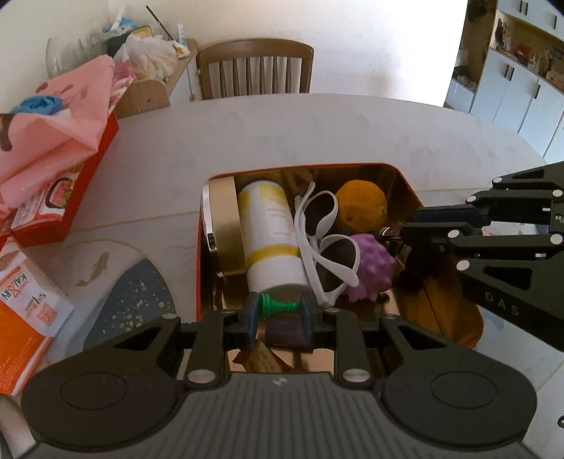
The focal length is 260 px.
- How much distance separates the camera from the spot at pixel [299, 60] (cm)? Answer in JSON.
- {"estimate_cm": 86}
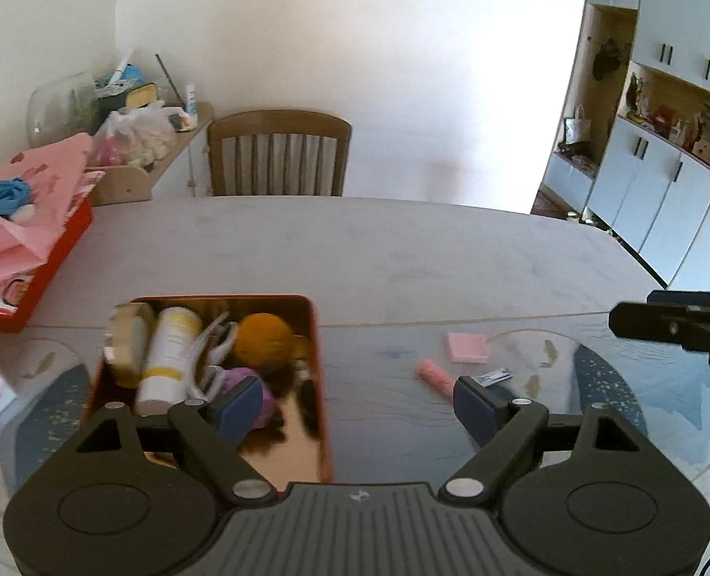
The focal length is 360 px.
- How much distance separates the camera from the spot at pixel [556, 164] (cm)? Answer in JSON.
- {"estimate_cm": 266}
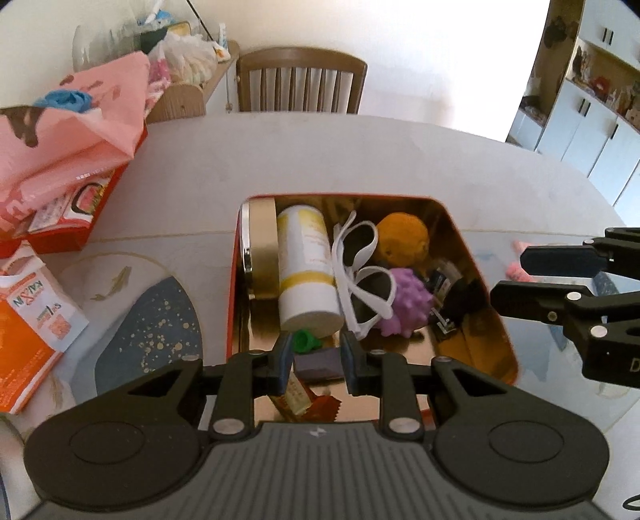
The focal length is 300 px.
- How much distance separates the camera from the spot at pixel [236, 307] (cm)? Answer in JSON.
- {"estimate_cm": 18}
